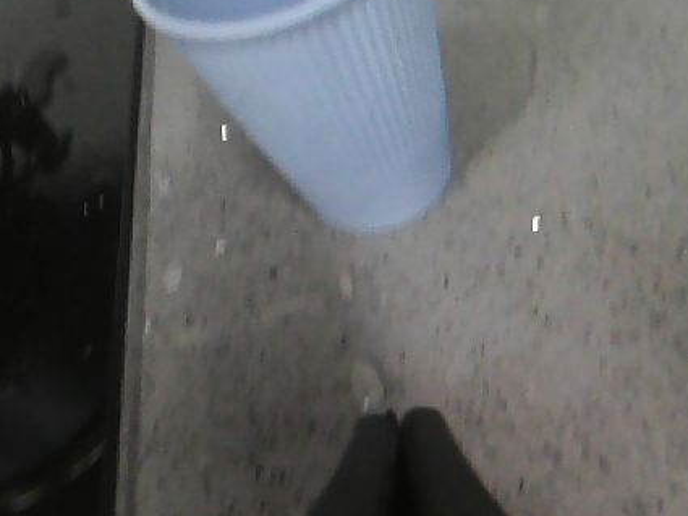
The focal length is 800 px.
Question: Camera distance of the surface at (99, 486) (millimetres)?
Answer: 261 millimetres

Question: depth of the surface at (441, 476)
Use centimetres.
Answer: 9.4 centimetres

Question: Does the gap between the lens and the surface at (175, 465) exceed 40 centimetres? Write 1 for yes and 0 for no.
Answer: 0

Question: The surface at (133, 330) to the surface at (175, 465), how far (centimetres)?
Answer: 5.8 centimetres

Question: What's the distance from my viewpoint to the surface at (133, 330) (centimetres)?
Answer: 29.7 centimetres

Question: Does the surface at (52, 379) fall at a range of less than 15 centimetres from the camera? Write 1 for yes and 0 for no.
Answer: 0

